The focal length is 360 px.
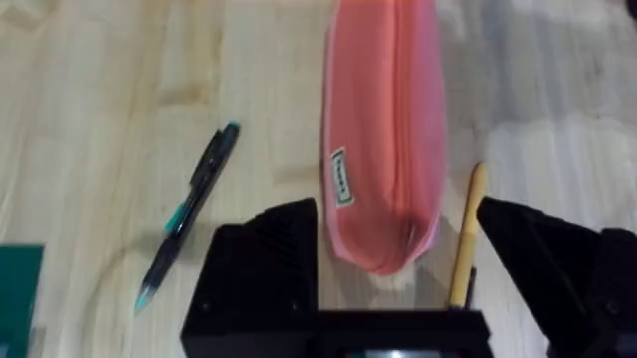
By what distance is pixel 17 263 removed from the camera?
244 millimetres

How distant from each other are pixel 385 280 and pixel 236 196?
128 millimetres

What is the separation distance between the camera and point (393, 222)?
0.196 meters

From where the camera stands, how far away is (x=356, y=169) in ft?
0.738

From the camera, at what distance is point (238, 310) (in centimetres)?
10.4

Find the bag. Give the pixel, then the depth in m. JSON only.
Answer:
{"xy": [386, 129], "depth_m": 0.201}

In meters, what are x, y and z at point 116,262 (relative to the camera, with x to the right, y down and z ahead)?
(-0.138, 0.055, 0.252)

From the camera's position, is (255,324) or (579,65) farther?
(579,65)

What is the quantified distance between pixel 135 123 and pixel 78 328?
5.82 inches

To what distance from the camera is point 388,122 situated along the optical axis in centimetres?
20.1

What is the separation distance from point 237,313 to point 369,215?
12.4cm

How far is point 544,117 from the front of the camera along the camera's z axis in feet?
1.032

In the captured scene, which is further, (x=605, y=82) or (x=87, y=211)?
(x=605, y=82)

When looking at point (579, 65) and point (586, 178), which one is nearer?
point (586, 178)

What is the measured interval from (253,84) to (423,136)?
5.94 inches

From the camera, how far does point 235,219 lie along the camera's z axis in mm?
267

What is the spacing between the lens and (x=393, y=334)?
0.292 feet

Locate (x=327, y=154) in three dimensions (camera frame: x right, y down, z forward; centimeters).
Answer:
(0.9, -2.0, 25.8)
